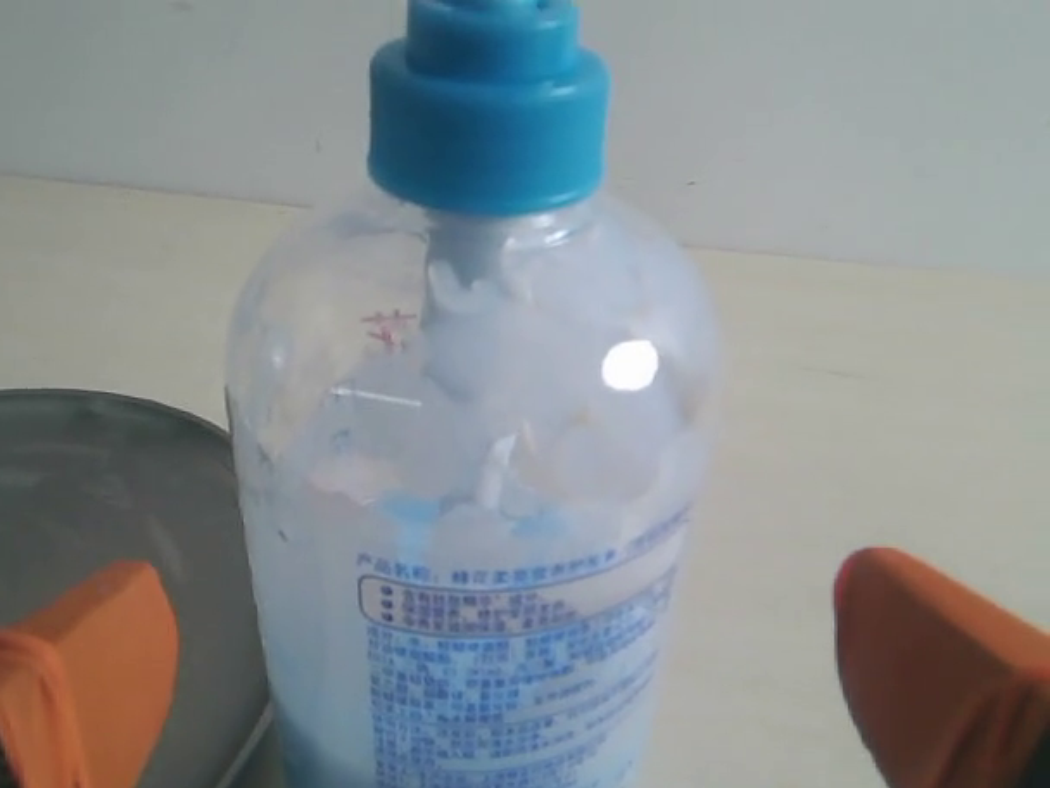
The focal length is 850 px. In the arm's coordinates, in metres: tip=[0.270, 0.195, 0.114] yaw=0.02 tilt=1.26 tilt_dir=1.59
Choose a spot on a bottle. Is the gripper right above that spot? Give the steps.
Bottle: at (472, 375)
Where the gripper would land: (498, 703)
Error right in the picture ≈ -0.006 m
Error up in the picture ≈ 0.022 m
Picture right, in the arm's axes = (cos(yaw), sin(yaw)) = (cos(0.02), sin(0.02)) = (1.000, 0.020)
Picture up, in the arm's axes = (-sin(yaw), cos(yaw)) = (-0.020, 1.000)
Move = error right * picture right + error up * picture up = -0.006 * (1.000, 0.020) + 0.022 * (-0.020, 1.000) = (-0.006, 0.022) m
Target = tip + move = (0.270, 0.195) + (-0.006, 0.022) = (0.264, 0.217) m
Distance to move = sqrt((-0.006)^2 + 0.022^2) = 0.023 m
Lined up (within 0.02 m)? 0.023 >= 0.02, so no
